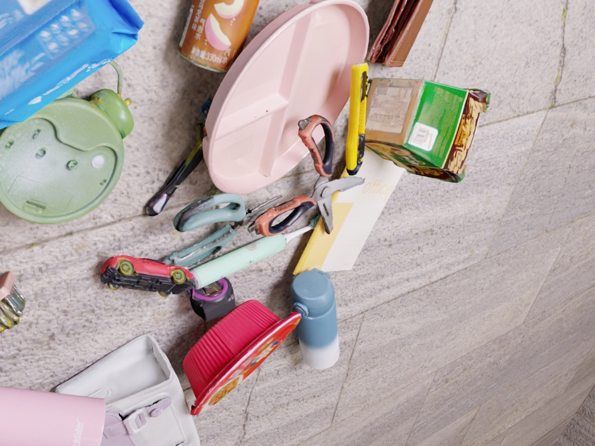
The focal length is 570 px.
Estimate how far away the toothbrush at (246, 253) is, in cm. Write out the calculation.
Edges: (194, 279), (315, 224)
Actual size across the line of sight ≈ 17.4 cm
Size in pixels = √((315 - 194)² + (279 - 224)²) = 133 px
Depth = focal length · actual size / size in pixels = 570 · 17.4 / 133 = 74.6 cm
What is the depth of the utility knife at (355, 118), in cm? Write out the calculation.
Edges: (361, 63), (353, 175)
Actual size across the line of sight ≈ 13.0 cm
Size in pixels = √((361 - 353)² + (175 - 63)²) = 112 px
Depth = focal length · actual size / size in pixels = 570 · 13.0 / 112 = 66.2 cm
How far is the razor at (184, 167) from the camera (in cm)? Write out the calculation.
Edges: (211, 99), (146, 214)
Actual size across the line of sight ≈ 14.2 cm
Size in pixels = √((211 - 146)² + (214 - 99)²) = 132 px
Depth = focal length · actual size / size in pixels = 570 · 14.2 / 132 = 61.3 cm
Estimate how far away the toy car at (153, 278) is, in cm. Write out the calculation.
Edges: (100, 269), (193, 282)
Actual size across the line of sight ≈ 10.5 cm
Size in pixels = √((193 - 100)² + (282 - 269)²) = 94 px
Depth = focal length · actual size / size in pixels = 570 · 10.5 / 94 = 63.7 cm
